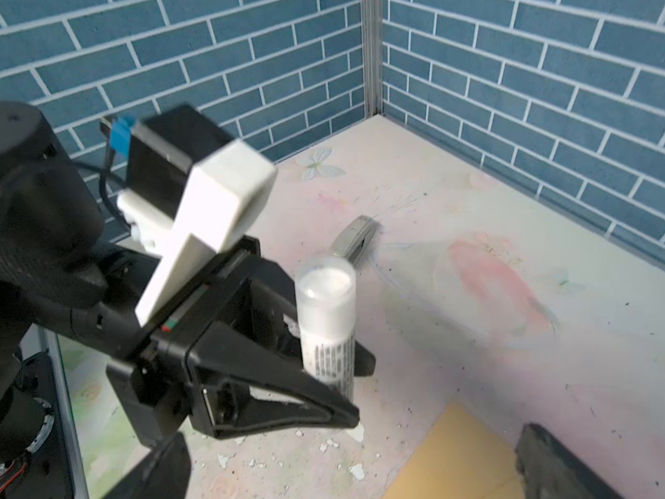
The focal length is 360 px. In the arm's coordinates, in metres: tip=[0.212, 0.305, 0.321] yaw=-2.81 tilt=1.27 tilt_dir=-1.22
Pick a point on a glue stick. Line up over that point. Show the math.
Glue stick: pixel (325, 278)
Where the gripper would land: below the picture
Gap right in the picture ~ -0.009 m
Gap up in the picture ~ 0.063 m
Picture right, in the arm's axes = (cos(yaw), sin(yaw)) = (cos(-2.81), sin(-2.81)) = (-0.946, -0.326)
Picture up, in the arm's axes = (-sin(yaw), cos(yaw)) = (0.326, -0.946)
Move = gap right * picture right + gap up * picture up = -0.009 * (-0.946, -0.326) + 0.063 * (0.326, -0.946) = (0.029, -0.057) m
Goal = tip + move = (0.212, 0.305) + (0.029, -0.057) = (0.241, 0.248) m
Length of the move = sqrt(0.029**2 + (-0.057)**2) = 0.064 m
Lined up already (within 0.02 m)? 0.064 >= 0.02, so no
